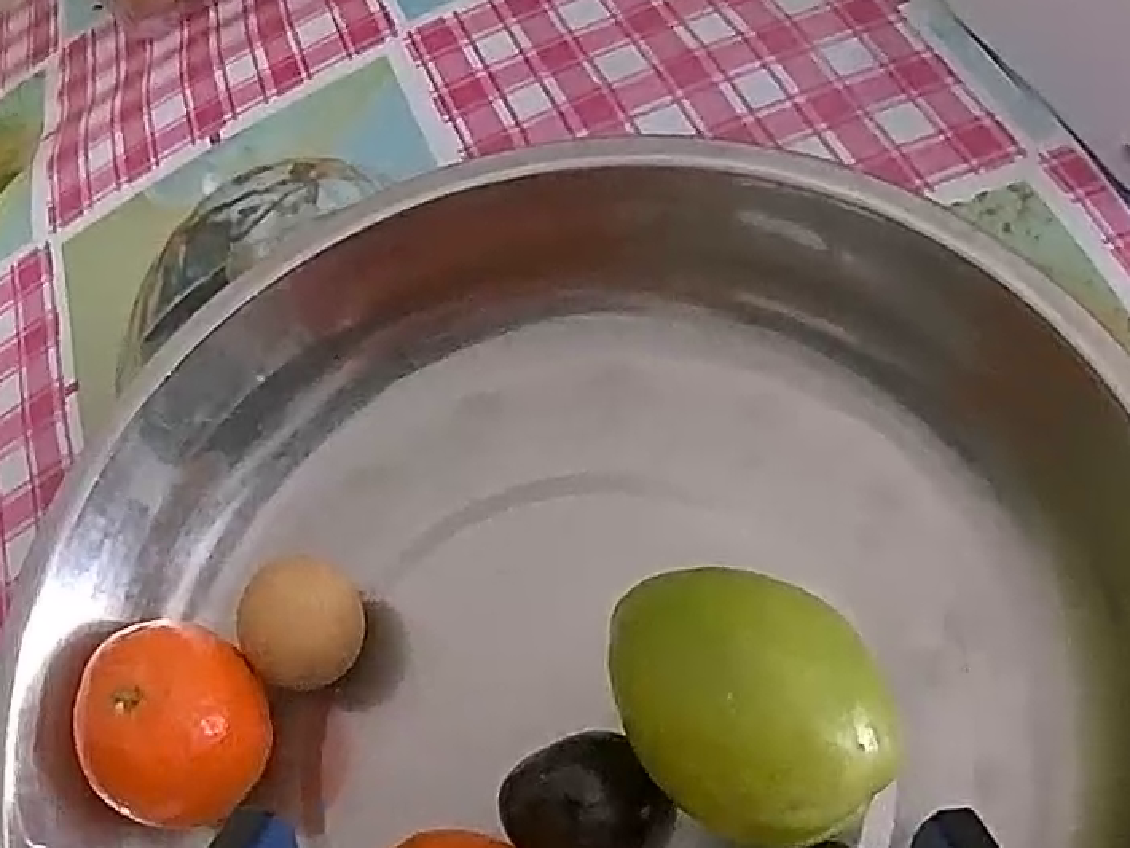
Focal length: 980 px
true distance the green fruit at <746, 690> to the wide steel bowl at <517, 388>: 0.089 m
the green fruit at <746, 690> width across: 0.039 m
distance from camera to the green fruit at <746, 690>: 0.141 m
